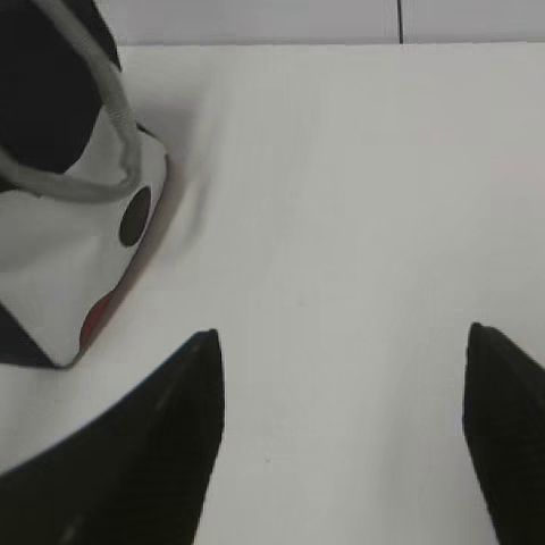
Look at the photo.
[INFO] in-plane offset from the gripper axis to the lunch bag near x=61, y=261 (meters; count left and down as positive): [0.181, 0.086]
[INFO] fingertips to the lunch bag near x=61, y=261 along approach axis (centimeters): 24.0
